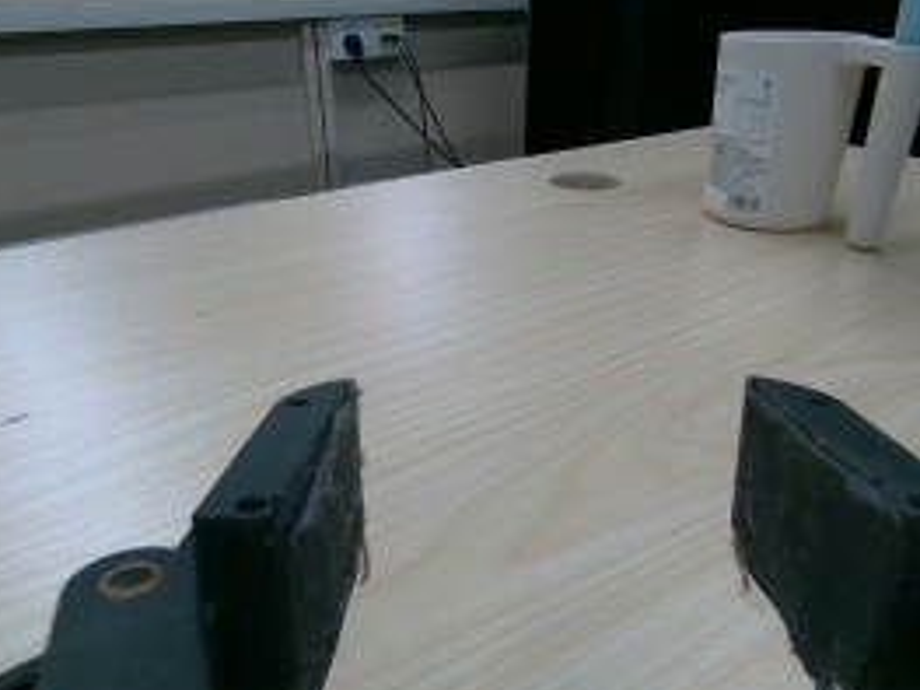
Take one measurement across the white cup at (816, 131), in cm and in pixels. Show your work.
Actual size ≈ 9.9 cm
Endpoints: (800, 231), (832, 33)
Size in the image = √((832 − 800)² + (231 − 33)²) = 201 px
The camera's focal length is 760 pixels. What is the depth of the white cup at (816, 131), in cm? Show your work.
Distance = focal length × actual size / size in the image = 760 × 9.9 / 201 = 37.4 cm
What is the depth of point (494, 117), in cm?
184.7
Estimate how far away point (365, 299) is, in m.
0.334
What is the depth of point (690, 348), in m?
0.294
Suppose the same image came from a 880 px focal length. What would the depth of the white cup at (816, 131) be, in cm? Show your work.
Distance = focal length × actual size / size in the image = 880 × 9.9 / 201 = 43.3 cm
